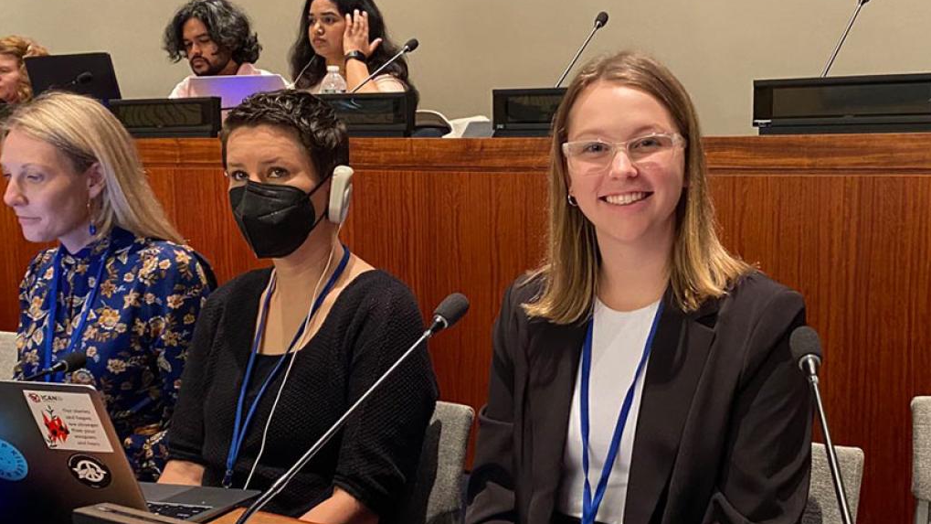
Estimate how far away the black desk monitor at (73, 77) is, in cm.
406.6
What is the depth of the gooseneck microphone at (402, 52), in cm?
400.8
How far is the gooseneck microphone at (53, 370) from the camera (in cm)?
181.2
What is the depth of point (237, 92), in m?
4.09
